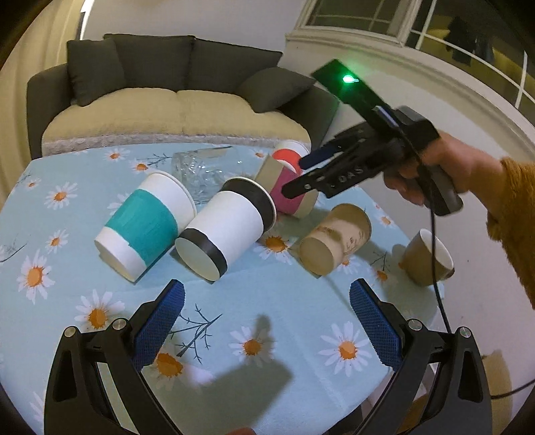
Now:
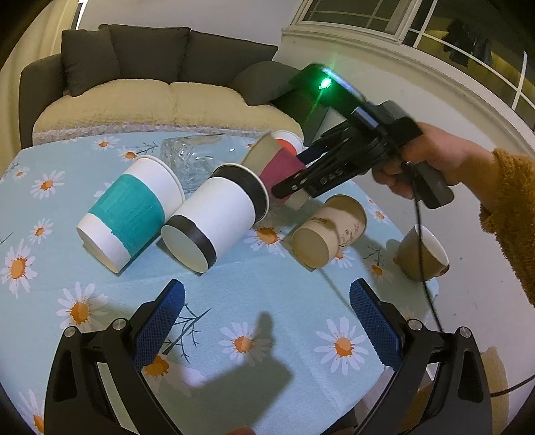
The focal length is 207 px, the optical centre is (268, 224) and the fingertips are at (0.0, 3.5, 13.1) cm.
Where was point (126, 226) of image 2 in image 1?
[142, 238]
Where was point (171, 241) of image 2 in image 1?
[185, 252]
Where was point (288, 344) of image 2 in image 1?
[294, 347]
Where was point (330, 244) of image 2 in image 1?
[335, 252]
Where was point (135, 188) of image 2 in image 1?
[149, 202]
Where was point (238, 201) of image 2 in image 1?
[247, 214]
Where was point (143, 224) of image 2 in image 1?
[157, 236]
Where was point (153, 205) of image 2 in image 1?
[167, 219]
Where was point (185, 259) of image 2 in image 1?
[198, 268]
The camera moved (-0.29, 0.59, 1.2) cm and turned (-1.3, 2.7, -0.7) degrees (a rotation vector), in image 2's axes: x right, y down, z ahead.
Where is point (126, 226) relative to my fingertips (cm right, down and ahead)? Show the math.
Same point in image 1: (142, 238)
Lens distortion: too large to triangulate
Depth ≈ 13.0 cm
Right of the camera ≈ -10.7 cm
Down from the camera ≈ 0.1 cm
Offset = (right, down, depth) - fingertips = (-10.7, 0.1, 13.0) - (0.0, 3.5, 13.1) = (-10.7, -3.4, -0.1) cm
Would the fingertips close on that exact spot? no
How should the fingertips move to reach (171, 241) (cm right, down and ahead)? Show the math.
Same point in image 1: (185, 252)
Lens distortion: small
Corrected for the turn = (185, 252) rotated by (1.3, -2.7, 0.7) degrees = (173, 247)
Shift in y = 247 - 241 = 6 px, too small to triangulate
Depth ≈ 16.2 cm
Right of the camera ≈ -8.3 cm
Down from the camera ≈ 1.5 cm
Offset = (right, down, depth) - fingertips = (-8.3, 1.5, 16.2) - (0.0, 3.5, 13.1) = (-8.3, -2.0, 3.1) cm
Would the fingertips close on that exact spot? no
